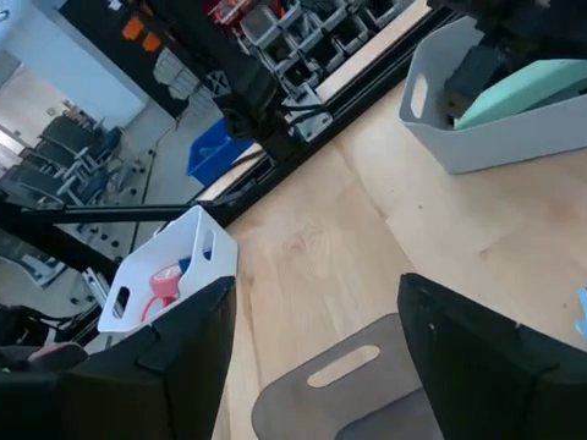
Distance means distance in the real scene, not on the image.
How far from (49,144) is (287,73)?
11.771 ft

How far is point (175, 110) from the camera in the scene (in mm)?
4655

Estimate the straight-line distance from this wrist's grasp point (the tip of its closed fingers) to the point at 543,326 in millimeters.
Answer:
228

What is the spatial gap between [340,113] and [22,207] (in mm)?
481

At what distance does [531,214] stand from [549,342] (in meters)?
0.289

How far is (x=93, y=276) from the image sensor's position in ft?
2.073

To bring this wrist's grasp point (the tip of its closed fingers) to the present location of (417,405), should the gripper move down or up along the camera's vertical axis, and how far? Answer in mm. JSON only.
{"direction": "down", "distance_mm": 114}

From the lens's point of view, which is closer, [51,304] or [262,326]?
[262,326]

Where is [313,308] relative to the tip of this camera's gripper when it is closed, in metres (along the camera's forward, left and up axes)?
(0.301, -0.014, -0.072)

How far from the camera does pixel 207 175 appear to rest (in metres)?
2.316

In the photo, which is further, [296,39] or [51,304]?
[51,304]

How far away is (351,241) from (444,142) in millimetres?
140

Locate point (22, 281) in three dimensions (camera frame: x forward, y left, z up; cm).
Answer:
(381.9, 271.3, -61.8)

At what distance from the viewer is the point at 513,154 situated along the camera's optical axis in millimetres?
345

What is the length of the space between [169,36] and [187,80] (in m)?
2.308

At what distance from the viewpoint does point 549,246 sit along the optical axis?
0.294 metres

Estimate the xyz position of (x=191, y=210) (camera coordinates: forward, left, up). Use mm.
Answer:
(554, 144, 13)

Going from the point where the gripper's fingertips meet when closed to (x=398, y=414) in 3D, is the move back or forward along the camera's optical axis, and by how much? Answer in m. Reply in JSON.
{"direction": "forward", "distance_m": 0.181}

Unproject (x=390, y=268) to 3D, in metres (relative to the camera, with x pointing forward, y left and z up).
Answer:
(0.377, -0.091, -0.046)

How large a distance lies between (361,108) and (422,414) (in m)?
0.416

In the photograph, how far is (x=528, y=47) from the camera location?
266mm

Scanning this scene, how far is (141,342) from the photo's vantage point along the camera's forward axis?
6.6 centimetres

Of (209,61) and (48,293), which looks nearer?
(209,61)

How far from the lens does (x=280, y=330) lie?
0.423m

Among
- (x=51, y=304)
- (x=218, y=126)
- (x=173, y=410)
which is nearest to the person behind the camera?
(x=173, y=410)

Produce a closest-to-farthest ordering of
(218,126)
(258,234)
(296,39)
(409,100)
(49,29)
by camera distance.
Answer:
(409,100) < (258,234) < (296,39) < (218,126) < (49,29)

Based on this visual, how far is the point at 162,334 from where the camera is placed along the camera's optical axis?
0.227ft
